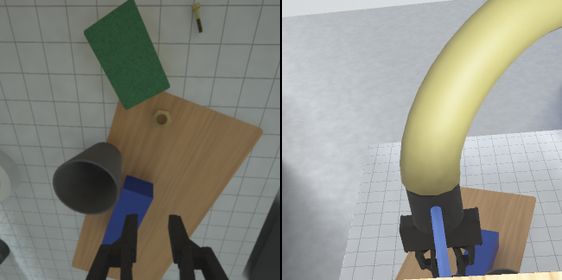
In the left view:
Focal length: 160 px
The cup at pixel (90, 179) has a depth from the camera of 10.1 inches.
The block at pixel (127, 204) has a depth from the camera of 10.2 inches.
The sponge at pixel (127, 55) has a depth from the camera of 7.4 inches.
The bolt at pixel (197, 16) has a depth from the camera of 7.4 inches.
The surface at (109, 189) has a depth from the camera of 9.4 inches.
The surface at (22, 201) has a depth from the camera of 13.0 inches.
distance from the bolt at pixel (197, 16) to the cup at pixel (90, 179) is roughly 10.7 inches
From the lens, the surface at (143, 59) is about 7.4 inches away.
